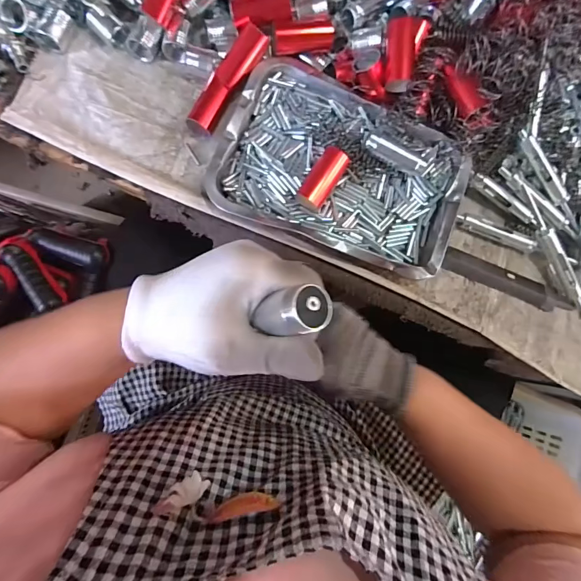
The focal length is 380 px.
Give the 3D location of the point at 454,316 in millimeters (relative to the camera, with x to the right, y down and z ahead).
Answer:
(178, 29, 413)

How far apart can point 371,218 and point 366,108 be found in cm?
12.2

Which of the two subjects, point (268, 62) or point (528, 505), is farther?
point (268, 62)

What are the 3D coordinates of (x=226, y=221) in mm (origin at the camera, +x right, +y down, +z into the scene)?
(-68, -73, 401)

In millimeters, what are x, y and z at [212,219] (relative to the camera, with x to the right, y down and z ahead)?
(-83, -76, 406)

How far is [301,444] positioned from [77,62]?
451 mm

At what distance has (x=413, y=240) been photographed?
41.5cm

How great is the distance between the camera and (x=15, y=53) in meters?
0.39

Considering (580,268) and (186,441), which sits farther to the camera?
(580,268)

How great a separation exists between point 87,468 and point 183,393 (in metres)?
0.26

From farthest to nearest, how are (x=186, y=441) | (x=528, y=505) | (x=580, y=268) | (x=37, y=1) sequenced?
(x=580, y=268) → (x=37, y=1) → (x=528, y=505) → (x=186, y=441)

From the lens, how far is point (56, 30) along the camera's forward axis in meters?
0.39

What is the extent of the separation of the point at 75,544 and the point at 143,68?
0.45 meters

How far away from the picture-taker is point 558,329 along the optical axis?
0.44m

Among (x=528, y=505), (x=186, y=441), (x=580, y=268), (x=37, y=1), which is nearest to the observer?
(x=186, y=441)

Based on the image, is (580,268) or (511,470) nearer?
(511,470)

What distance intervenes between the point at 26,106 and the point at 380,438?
0.58 metres

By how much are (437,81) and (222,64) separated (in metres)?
0.23

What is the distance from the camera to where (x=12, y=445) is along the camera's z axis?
253mm

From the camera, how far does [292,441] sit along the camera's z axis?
0.30m

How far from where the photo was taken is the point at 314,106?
41.3 cm

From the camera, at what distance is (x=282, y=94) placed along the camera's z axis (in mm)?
411

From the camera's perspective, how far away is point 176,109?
42.1 cm
